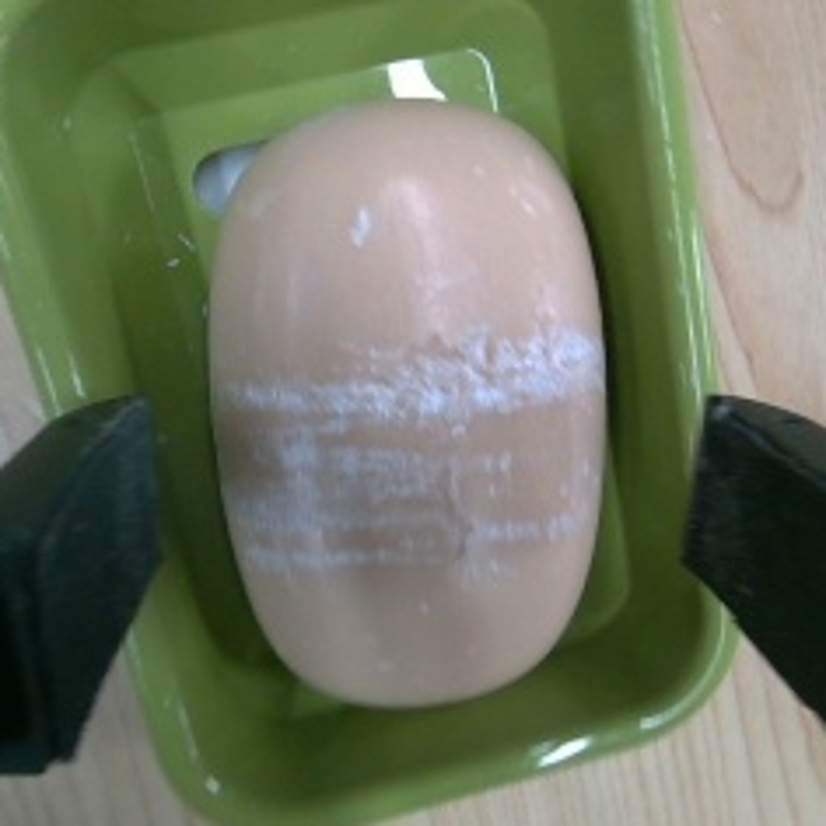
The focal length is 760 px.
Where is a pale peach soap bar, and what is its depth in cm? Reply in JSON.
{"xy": [411, 400], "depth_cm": 8.6}
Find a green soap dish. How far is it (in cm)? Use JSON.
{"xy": [15, 229], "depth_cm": 9.2}
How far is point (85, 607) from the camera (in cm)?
7.2
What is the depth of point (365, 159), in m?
0.084
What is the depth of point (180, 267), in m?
0.115
